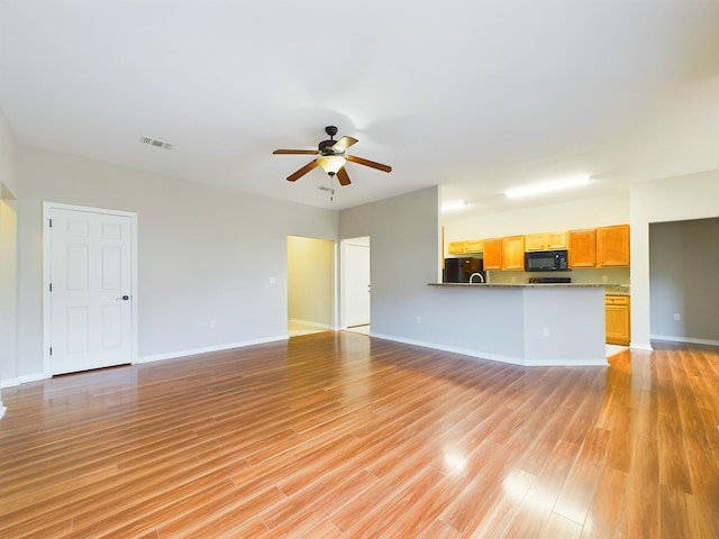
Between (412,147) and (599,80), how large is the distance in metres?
1.72

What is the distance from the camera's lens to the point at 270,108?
106 inches

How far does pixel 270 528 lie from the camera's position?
1.43 meters

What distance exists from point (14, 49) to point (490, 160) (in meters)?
4.43

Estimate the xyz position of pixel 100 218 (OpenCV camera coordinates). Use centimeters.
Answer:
(-340, -67, 397)

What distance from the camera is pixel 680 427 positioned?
7.77 feet

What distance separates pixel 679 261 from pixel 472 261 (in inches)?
143

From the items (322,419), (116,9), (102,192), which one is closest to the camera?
(116,9)

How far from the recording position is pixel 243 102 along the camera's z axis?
8.57 ft

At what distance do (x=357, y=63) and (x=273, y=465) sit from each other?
2.76 meters

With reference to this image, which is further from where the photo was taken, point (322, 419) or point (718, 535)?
point (322, 419)

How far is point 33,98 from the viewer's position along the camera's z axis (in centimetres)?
255

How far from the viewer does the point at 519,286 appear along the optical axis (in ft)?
13.5

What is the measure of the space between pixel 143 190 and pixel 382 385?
13.8 ft

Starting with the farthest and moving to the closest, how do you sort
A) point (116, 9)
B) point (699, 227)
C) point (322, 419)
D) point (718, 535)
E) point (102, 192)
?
1. point (699, 227)
2. point (102, 192)
3. point (322, 419)
4. point (116, 9)
5. point (718, 535)

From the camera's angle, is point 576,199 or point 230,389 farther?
point 576,199

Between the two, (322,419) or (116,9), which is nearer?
(116,9)

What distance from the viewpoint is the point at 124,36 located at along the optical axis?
6.23ft

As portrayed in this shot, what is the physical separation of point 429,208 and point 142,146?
407 centimetres

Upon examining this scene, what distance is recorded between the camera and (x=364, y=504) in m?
1.59

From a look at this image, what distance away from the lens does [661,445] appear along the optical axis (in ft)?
6.95

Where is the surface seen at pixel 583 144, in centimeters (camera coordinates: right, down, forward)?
(256, -143, 346)

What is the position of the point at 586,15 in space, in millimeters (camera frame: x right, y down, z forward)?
(1318, -1474, 1754)
